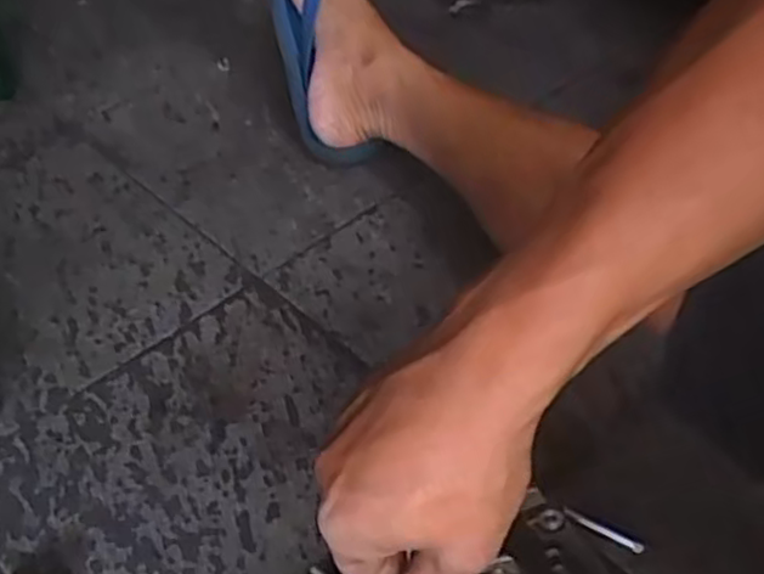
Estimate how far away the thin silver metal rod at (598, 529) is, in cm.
55.6
